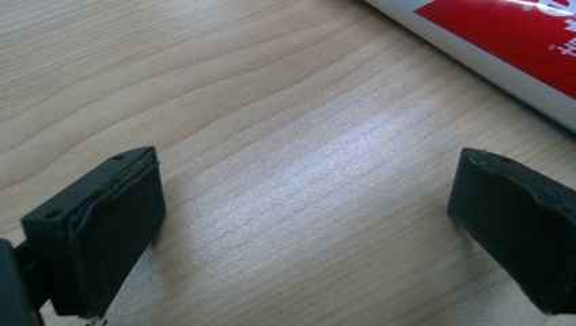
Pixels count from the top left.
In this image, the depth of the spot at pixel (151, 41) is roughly 124 millimeters.
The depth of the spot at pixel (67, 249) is 53 millimeters.
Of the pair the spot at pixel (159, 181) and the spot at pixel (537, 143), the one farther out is the spot at pixel (537, 143).
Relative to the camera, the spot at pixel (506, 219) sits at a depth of 68 millimeters.
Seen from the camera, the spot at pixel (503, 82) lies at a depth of 109 millimeters.
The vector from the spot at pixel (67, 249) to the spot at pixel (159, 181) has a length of 32 millimeters.
